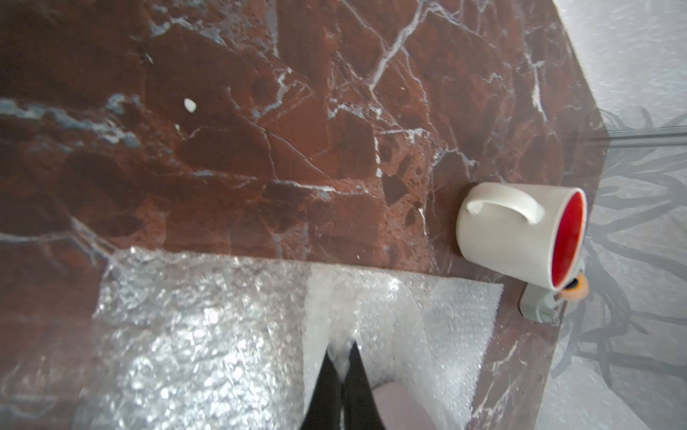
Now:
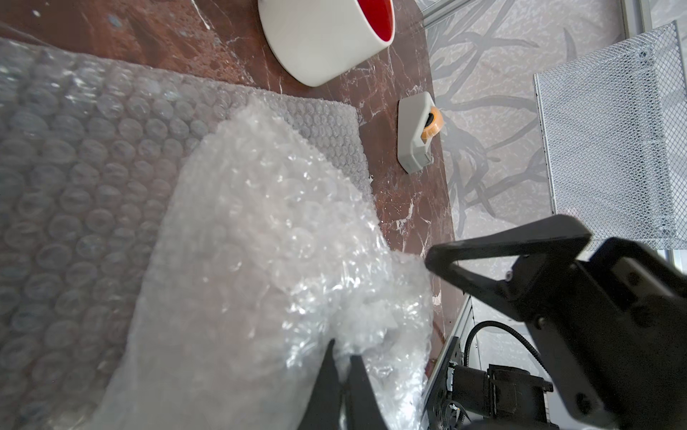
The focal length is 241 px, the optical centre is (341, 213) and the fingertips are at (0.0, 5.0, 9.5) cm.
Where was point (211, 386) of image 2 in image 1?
out of view
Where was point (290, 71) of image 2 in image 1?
[462, 252]
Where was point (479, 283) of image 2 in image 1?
out of view
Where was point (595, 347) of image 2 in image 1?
out of view
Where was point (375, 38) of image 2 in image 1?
[549, 283]
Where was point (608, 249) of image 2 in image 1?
out of view
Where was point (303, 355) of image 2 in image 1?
out of view
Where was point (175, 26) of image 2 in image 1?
[409, 240]
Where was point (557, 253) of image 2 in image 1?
out of view
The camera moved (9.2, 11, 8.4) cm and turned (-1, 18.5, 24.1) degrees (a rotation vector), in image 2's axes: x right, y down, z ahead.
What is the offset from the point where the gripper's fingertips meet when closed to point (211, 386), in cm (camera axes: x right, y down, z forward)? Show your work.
In image 1: out of view, so can't triangulate
Depth by eye ≈ 8.0 cm
Right of the camera ≈ -4.3 cm
Down from the camera ≈ 5.4 cm
From the fingertips = (right, down, depth) - fingertips = (-4.3, 5.4, 8.0) - (0.0, 5.0, 9.5) = (-4.3, 0.4, -1.5) cm
Between the fingers? maybe
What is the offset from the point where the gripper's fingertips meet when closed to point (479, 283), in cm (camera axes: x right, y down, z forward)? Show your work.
In image 1: out of view, so can't triangulate
Depth by eye ≈ 14.6 cm
Right of the camera ≈ 8.4 cm
Down from the camera ≈ 4.0 cm
From the fingertips = (right, down, depth) - fingertips = (8.4, 4.0, 14.6) - (0.0, 5.0, 9.5) = (8.4, -1.0, 5.1) cm
Between the fingers? no
